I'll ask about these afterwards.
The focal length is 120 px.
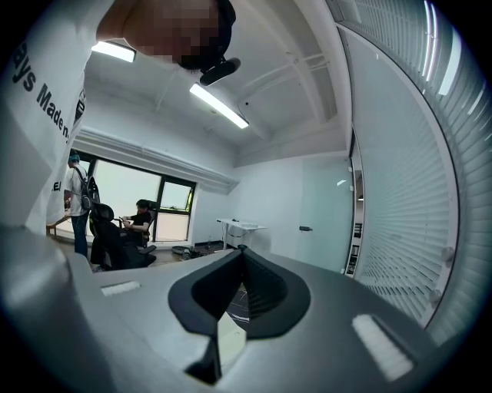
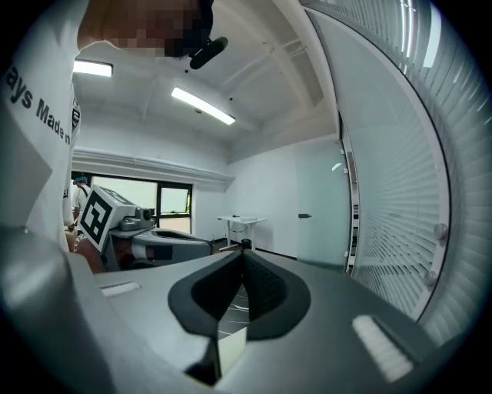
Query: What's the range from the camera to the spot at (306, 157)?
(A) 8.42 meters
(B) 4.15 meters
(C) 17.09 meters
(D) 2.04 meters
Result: D
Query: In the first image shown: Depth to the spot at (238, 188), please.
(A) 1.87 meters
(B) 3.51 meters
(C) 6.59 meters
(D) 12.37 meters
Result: B
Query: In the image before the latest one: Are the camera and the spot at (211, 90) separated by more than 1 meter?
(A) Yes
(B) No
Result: A
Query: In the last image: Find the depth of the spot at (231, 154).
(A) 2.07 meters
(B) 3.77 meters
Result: B
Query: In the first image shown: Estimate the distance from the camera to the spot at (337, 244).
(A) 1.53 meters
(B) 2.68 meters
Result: A
